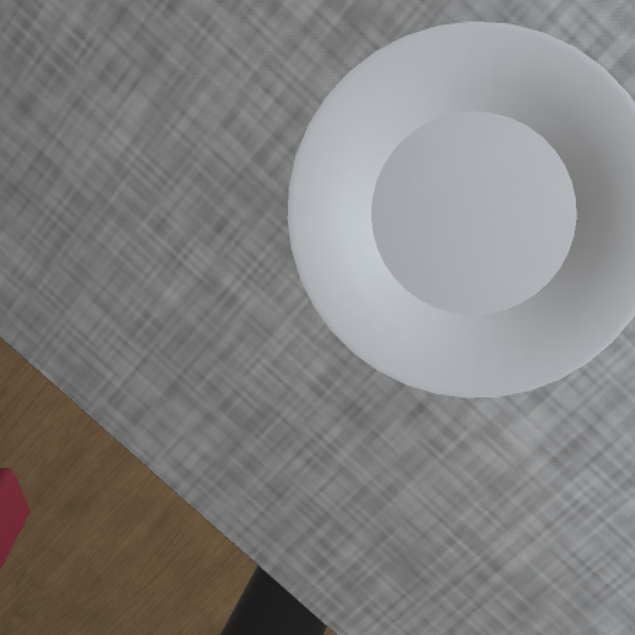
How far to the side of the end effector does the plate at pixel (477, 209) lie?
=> right: 36 mm
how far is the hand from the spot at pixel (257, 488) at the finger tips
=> 318 mm
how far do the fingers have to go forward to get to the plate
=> 237 mm
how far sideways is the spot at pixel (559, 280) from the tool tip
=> right: 74 mm
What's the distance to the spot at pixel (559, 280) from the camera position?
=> 337 mm
